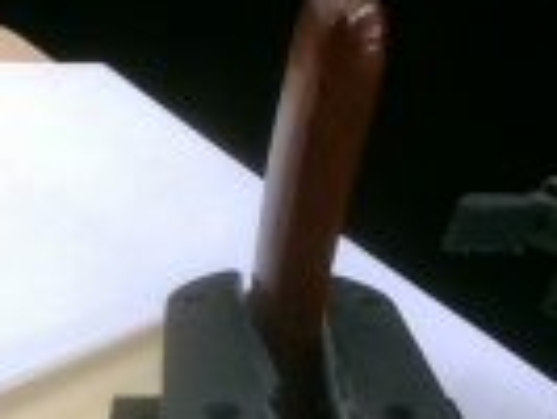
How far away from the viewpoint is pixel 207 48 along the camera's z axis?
1.440 meters

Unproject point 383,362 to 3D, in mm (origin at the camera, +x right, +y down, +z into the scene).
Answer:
(10, 15, 87)

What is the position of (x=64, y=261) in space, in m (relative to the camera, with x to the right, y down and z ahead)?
(-0.098, 0.024, 0.410)

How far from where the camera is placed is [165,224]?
0.502m

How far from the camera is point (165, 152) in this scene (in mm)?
605

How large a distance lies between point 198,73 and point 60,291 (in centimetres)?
109.4

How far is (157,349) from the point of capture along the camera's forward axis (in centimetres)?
37.5

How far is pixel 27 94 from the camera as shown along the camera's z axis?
56.5 cm

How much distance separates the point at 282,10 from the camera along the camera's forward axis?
138.5 centimetres

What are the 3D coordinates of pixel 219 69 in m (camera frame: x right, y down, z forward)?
(-0.095, -0.216, 1.437)

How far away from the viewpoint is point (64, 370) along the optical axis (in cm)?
31.6

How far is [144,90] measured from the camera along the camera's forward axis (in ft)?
4.888

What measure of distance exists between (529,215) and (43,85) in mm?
339

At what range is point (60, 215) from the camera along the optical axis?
44.7 cm
